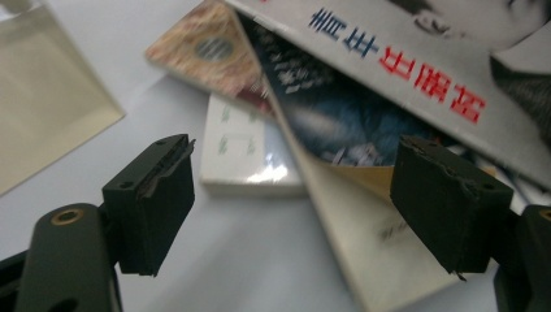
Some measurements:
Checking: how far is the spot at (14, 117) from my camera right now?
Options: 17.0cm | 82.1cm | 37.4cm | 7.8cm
17.0cm
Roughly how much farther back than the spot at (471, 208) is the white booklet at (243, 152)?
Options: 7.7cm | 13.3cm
7.7cm
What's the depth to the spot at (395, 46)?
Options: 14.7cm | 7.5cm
14.7cm
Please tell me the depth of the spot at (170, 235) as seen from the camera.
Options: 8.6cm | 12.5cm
8.6cm
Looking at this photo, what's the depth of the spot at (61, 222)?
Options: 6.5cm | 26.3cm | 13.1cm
6.5cm
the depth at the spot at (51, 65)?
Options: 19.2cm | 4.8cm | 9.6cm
19.2cm
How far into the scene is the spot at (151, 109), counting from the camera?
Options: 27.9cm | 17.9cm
17.9cm
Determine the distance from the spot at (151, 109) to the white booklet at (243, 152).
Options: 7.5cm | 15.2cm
7.5cm
